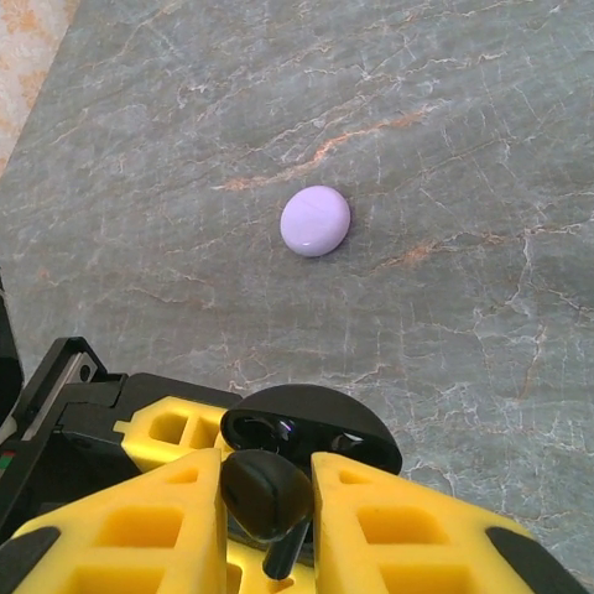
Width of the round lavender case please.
Roughly 0.047 meters.

